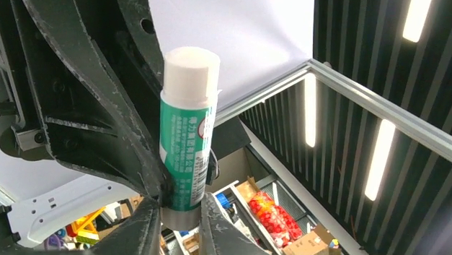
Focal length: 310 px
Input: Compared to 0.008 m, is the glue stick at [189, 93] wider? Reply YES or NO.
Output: YES
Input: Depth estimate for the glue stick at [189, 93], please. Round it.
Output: approx. 0.10 m
